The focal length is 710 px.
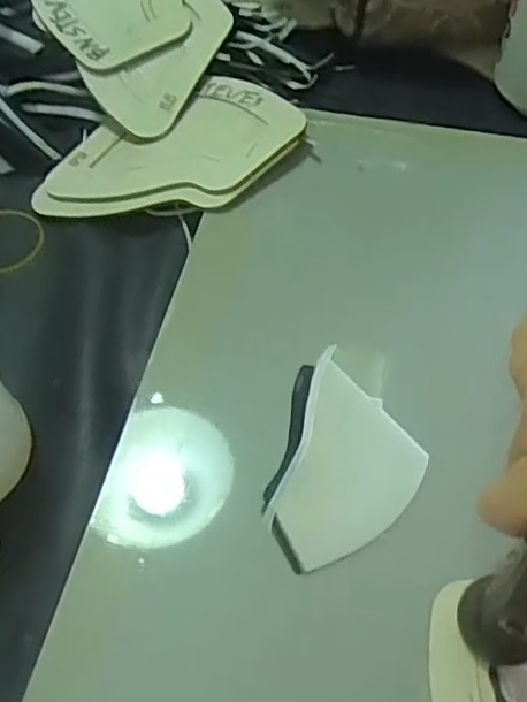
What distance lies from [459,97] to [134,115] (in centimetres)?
21.3

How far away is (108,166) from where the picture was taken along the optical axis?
1.324 ft

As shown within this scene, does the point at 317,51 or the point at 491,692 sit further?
the point at 317,51

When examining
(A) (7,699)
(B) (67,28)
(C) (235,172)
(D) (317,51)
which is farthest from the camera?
(D) (317,51)

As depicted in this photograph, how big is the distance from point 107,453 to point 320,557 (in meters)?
0.12

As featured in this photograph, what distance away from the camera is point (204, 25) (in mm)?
439

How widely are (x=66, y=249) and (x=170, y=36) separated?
150mm

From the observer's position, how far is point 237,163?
38.8 centimetres

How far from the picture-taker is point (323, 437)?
11.59 inches

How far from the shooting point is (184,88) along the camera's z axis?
0.42 m

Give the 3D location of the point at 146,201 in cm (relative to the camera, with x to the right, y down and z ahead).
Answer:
(-6.3, -8.0, 38.5)

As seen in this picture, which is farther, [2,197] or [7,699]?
[2,197]

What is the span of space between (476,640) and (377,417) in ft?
0.32

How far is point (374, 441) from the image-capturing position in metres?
0.29

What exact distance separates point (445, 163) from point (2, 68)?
0.27 metres

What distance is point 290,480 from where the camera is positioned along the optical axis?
0.29m

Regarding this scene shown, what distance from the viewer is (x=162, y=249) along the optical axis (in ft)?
1.27

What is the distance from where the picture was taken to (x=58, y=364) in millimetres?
351

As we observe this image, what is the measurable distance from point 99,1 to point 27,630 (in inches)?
13.93

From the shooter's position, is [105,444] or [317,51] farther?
[317,51]

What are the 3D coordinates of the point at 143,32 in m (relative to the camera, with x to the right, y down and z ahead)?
(-0.071, -0.189, 0.430)

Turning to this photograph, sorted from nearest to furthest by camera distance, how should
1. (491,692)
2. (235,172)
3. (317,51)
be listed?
(491,692)
(235,172)
(317,51)

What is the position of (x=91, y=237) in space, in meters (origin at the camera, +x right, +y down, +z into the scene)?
(-0.094, -0.062, 0.391)
